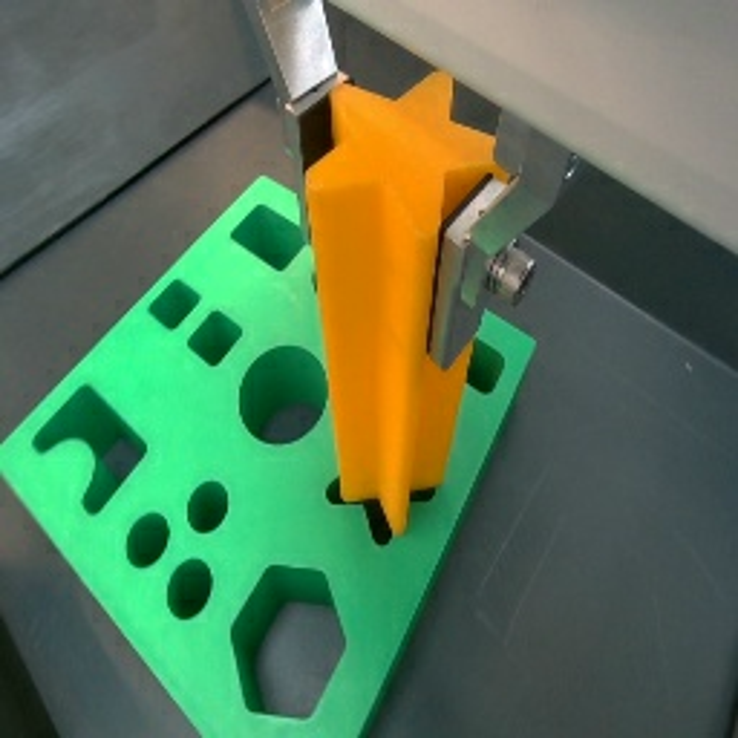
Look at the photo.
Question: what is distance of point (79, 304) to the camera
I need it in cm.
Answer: It's roughly 36.4 centimetres from the lens.

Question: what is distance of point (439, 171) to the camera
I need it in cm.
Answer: It's roughly 11.1 centimetres from the lens.

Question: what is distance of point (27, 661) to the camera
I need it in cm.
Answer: It's roughly 24.7 centimetres from the lens.

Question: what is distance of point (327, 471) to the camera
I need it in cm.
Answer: It's roughly 24.0 centimetres from the lens.

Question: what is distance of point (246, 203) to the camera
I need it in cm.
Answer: It's roughly 33.9 centimetres from the lens.

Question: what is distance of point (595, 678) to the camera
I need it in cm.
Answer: It's roughly 23.7 centimetres from the lens.

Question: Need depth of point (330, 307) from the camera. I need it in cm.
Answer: It's 13.9 centimetres away.

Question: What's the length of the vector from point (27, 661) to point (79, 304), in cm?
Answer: My estimate is 20.4 centimetres.

